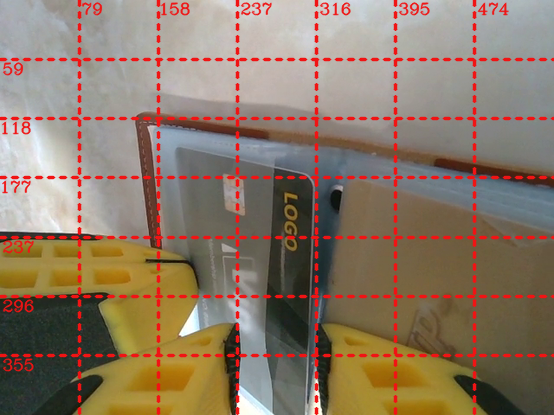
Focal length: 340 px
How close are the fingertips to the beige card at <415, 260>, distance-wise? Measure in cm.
The distance from the fingertips to the beige card at <415, 260> is 4 centimeters.

